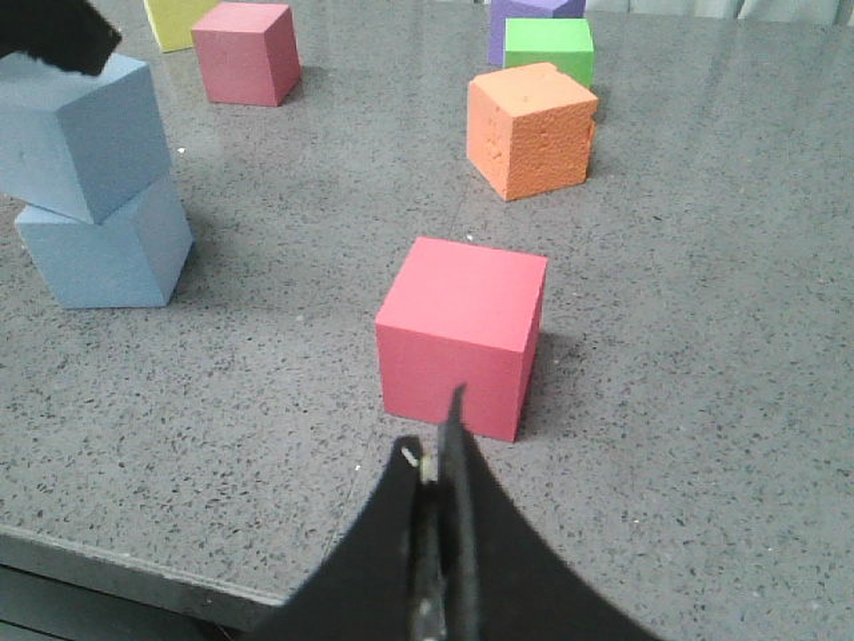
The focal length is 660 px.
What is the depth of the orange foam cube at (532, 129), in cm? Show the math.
True size ≈ 8.6 cm
Opposite edges: (532, 64), (532, 194)
Size in pixels = 194 - 64 = 130 px
Distance = focal length · true size / size in pixels = 660 · 8.6 / 130 = 43.7 cm
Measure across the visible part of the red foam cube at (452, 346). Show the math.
True size ≈ 8.1 cm
Opposite edges: (437, 423), (473, 246)
Size in pixels = √((473 - 437)² + (423 - 246)²) = 181 px
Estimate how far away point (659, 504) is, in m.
0.27
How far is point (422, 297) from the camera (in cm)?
27.6
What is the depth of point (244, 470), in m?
0.29
